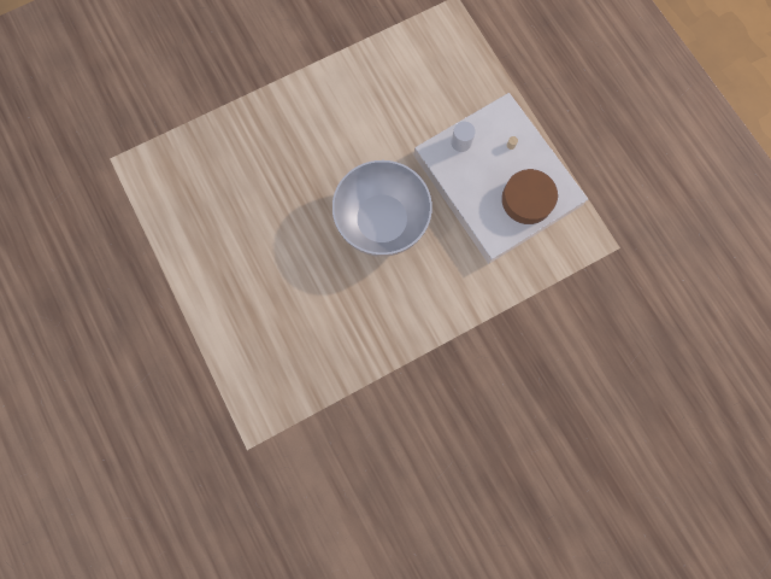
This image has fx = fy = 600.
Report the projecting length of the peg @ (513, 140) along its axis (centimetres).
approximately 1.0 cm
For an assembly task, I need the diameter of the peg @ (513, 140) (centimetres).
approximately 0.8 cm
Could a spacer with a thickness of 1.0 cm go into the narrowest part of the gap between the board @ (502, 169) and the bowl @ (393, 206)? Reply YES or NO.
YES
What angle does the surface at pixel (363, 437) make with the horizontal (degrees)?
approximately 0 deg
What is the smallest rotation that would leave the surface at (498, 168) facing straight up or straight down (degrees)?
approximately 0 deg
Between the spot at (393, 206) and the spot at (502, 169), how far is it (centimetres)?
approximately 10.3 cm
